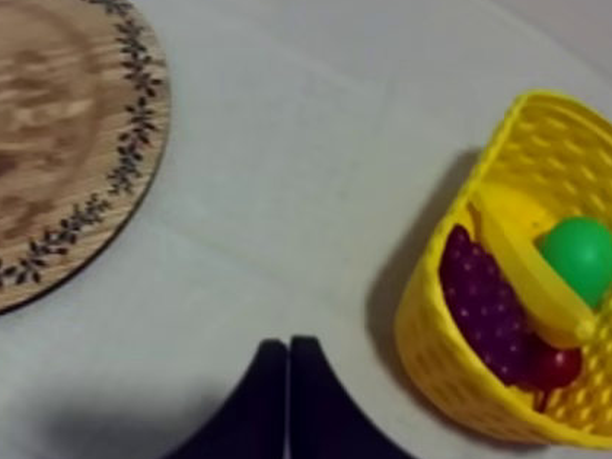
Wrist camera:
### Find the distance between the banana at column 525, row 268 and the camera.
34.3 centimetres.

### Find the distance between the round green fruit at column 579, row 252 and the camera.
36.3 centimetres.

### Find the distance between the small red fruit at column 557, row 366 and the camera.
34.0 centimetres.

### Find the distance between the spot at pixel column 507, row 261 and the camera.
35.0 centimetres.

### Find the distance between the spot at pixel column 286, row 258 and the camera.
36.3 centimetres.

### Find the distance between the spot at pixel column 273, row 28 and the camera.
43.6 centimetres.

